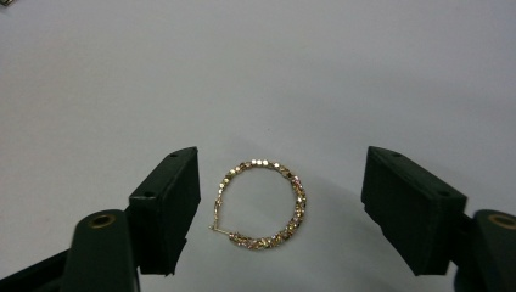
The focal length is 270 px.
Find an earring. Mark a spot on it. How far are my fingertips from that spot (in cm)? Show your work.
Where the fingertips would meet: at (278, 161), depth ≈ 11.2 cm
Earring: at (264, 242), depth ≈ 11.9 cm
Forward = object depth − fingertip depth = 11.9 − 11.2 = 0.7 cm
Right of the fingertips ≈ -0.6 cm
Down from the fingertips ≈ 3.7 cm
Straight-line distance = √(forward² + right² + down²) = √(0.7² + (-0.6)² + 3.7²) = 3.8 cm
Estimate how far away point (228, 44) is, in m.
0.185
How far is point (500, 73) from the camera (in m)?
0.147
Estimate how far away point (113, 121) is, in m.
0.165
